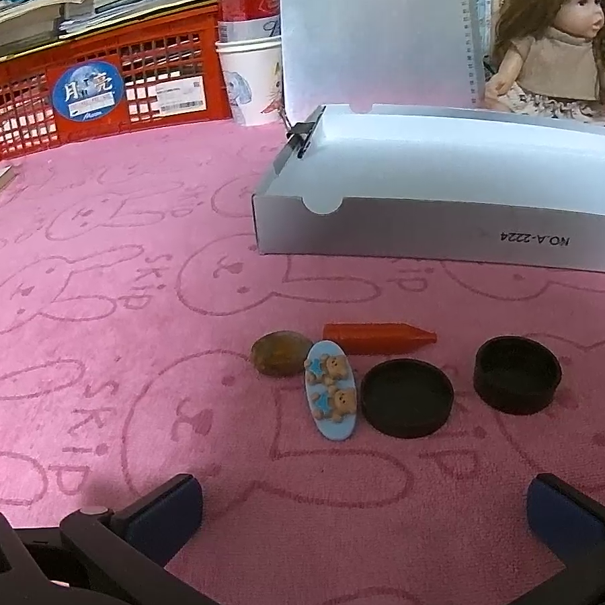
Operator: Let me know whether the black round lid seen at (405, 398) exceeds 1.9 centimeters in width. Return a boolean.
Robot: true
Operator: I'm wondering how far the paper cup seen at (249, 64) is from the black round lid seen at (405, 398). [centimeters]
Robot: 43.9
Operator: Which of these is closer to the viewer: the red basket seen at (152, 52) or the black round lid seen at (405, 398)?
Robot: black round lid
